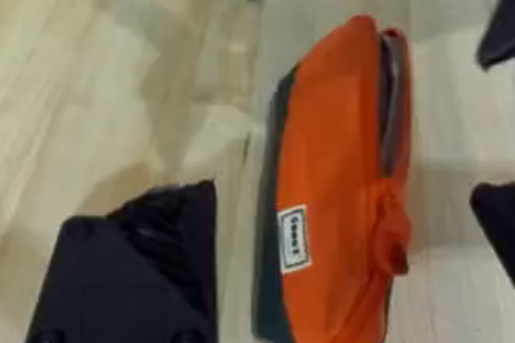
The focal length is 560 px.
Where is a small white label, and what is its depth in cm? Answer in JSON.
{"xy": [295, 257], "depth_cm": 31.2}
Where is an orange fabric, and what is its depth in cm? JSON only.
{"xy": [334, 180], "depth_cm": 30.3}
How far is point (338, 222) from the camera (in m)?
0.29
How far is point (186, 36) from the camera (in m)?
0.46
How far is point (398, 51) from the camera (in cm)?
35.6
